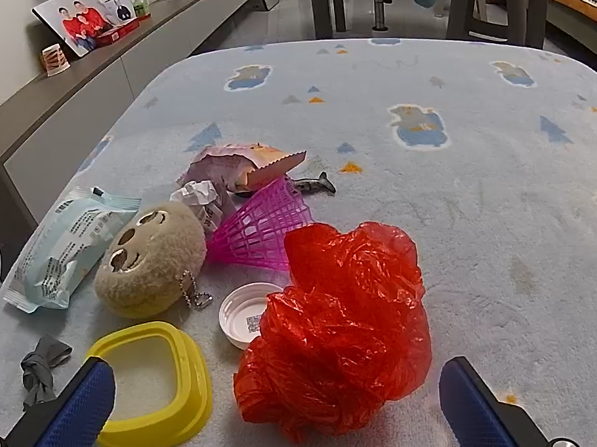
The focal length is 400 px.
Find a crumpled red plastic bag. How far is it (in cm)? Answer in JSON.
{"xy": [338, 328], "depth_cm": 14.7}
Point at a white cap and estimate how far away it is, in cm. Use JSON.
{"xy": [246, 316], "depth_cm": 22.6}
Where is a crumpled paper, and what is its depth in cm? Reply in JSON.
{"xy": [200, 196], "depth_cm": 25.8}
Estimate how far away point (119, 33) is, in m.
1.078
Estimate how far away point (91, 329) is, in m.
0.234
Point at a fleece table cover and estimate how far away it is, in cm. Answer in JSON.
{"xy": [538, 219], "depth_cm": 24.6}
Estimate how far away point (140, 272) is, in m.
0.207
